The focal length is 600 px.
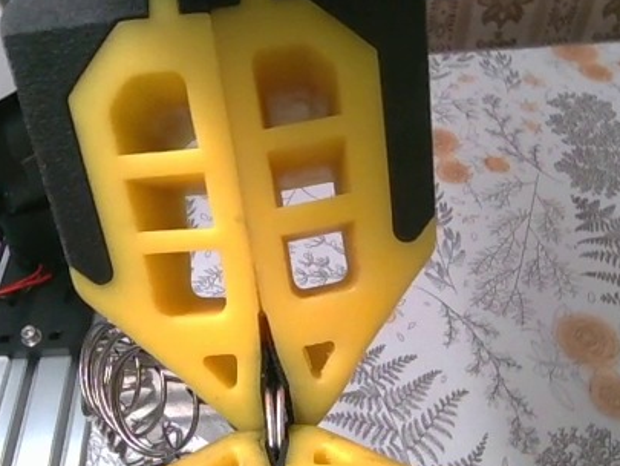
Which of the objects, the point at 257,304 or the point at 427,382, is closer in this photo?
the point at 257,304

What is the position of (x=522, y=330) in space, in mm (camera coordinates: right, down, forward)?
(141, 65, 407)

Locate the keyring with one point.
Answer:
(273, 413)

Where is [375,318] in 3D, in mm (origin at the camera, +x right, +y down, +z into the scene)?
(9, 12, 86)

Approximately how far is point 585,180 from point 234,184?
49.0cm

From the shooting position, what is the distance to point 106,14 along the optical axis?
0.232 ft

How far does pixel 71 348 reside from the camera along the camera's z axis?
1.274ft

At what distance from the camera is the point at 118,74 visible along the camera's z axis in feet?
0.239

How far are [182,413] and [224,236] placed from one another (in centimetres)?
30.7

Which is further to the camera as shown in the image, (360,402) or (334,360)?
(360,402)

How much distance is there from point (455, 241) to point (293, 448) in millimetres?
396

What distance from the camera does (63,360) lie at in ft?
1.281

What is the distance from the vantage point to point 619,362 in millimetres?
390

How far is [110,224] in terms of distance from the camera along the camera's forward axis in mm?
79

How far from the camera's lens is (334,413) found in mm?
366

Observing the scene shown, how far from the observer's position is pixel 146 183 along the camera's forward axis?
0.080 m

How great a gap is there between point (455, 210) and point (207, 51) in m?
0.430

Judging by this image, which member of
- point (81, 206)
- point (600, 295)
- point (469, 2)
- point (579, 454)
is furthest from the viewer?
point (469, 2)
